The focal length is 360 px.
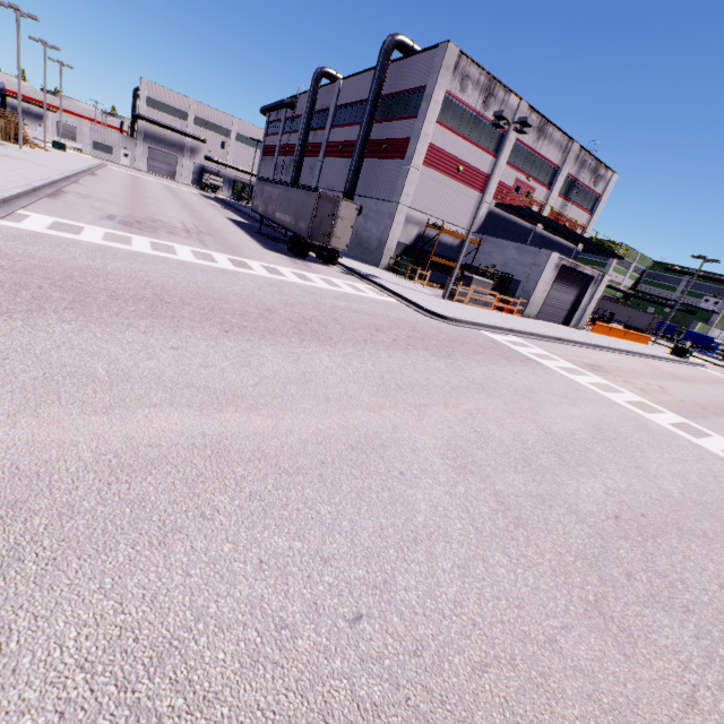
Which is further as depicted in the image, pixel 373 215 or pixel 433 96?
pixel 373 215

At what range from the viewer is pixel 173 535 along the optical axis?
3.12 m

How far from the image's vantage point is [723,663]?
361cm

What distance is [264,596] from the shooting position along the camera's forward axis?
2.88m

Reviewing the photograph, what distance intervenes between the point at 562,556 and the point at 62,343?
744cm

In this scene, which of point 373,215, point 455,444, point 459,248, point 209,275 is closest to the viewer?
point 455,444

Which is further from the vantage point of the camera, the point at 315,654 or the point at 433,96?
the point at 433,96

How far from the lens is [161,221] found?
63.2 feet

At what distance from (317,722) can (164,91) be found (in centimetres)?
9058

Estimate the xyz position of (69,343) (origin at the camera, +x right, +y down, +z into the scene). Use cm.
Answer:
(-441, -28, 546)

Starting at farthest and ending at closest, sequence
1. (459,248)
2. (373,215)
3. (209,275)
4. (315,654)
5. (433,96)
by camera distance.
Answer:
(459,248)
(373,215)
(433,96)
(209,275)
(315,654)

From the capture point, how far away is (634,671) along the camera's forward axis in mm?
3240

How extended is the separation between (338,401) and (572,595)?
4.06m

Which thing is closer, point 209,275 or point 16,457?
point 16,457

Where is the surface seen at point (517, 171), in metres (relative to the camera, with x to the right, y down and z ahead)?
(13.27, -16.27, 30.89)

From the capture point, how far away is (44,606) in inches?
94.2

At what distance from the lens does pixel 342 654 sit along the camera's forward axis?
8.73ft

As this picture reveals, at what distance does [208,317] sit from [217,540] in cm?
605

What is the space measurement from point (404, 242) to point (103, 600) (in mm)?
28809

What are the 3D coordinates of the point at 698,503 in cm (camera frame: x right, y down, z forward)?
(637, 269, 686)

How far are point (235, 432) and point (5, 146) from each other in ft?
134

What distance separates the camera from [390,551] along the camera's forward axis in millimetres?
3662

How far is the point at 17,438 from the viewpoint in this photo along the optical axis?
357 cm
